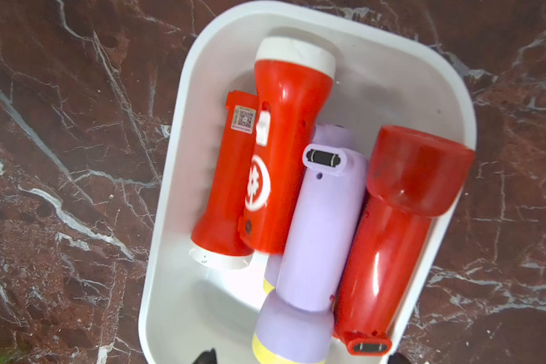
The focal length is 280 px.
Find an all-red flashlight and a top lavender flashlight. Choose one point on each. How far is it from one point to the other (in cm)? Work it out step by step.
All-red flashlight: at (389, 250), depth ≈ 14.9 cm
Top lavender flashlight: at (321, 229), depth ≈ 15.6 cm
Difference in the image plane ≈ 3.6 cm
Depth difference = 15.6 − 14.9 = 0.7 cm
Distance = √(difference in the image plane² + depth difference²) = √(3.6² + 0.7²) = 3.7 cm
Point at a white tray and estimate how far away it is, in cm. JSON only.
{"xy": [184, 342], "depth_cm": 22.7}
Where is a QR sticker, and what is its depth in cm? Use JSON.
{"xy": [244, 120], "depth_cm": 19.1}
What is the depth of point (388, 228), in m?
0.147
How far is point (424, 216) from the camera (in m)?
0.135
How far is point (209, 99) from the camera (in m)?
0.184
